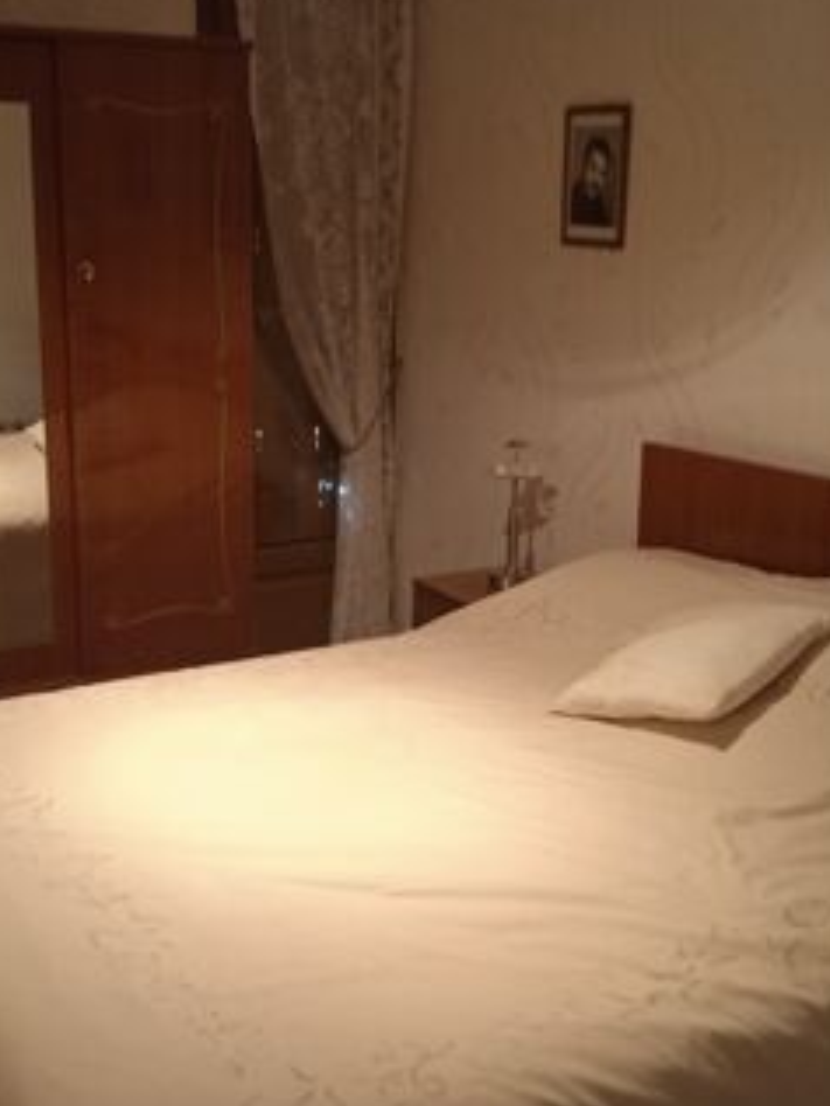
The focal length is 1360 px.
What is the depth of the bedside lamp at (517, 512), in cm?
361.1
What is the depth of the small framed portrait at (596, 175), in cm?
335.1
